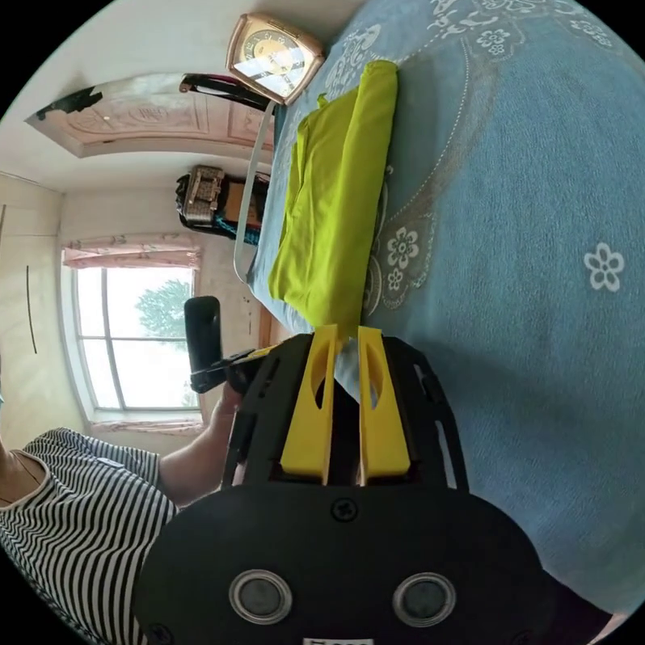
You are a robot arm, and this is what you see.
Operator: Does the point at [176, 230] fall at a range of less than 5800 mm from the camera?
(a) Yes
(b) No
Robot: (a) Yes
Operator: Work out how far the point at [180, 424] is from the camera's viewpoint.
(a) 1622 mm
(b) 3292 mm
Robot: (b) 3292 mm
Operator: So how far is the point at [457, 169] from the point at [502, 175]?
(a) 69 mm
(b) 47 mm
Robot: (b) 47 mm
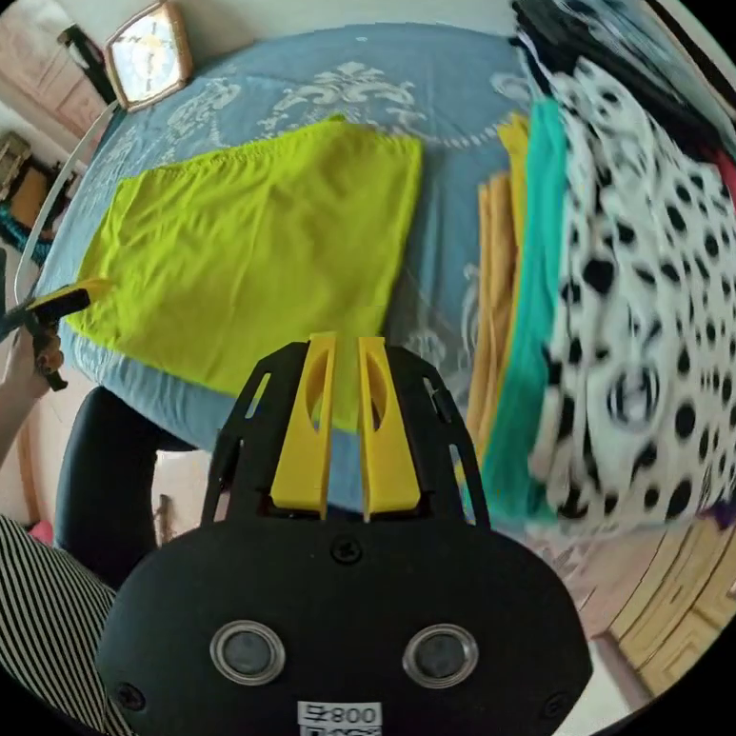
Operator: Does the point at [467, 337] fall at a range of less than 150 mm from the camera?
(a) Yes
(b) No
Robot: (b) No
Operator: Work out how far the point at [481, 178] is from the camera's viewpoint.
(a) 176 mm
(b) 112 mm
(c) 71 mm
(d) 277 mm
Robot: (d) 277 mm
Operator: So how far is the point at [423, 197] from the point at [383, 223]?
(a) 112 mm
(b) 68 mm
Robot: (b) 68 mm
